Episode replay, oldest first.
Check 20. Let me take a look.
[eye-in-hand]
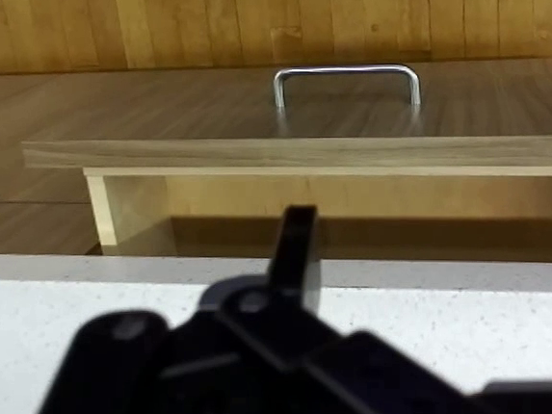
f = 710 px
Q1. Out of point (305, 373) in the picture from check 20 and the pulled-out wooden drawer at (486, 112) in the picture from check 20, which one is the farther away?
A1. pulled-out wooden drawer at (486, 112) in the picture from check 20

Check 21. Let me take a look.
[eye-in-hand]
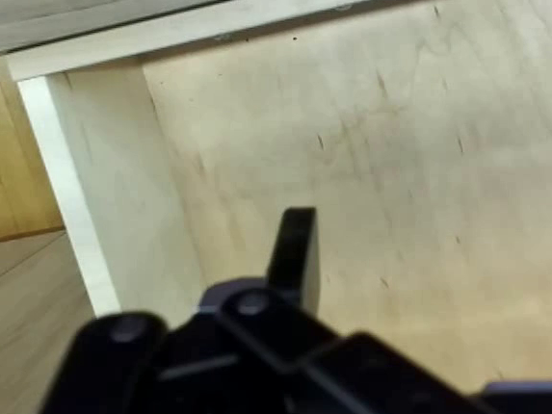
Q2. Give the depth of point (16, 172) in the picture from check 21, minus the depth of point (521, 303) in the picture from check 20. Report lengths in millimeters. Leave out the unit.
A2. 861

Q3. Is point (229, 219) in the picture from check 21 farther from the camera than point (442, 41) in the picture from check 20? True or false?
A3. False.

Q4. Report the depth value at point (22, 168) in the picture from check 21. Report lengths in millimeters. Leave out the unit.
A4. 1260

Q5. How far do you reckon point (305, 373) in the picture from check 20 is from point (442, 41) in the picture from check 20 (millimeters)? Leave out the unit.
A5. 1175

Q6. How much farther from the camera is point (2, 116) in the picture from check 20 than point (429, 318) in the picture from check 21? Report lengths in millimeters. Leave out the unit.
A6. 656

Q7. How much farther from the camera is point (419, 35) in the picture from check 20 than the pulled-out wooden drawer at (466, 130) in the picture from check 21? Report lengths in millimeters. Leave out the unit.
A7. 847

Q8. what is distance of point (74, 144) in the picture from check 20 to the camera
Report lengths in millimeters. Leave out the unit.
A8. 514

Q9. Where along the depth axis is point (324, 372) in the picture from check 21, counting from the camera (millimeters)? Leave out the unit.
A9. 93

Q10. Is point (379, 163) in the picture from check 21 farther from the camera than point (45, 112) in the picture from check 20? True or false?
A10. False.

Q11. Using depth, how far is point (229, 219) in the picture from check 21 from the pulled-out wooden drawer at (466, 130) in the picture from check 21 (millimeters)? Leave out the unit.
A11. 140

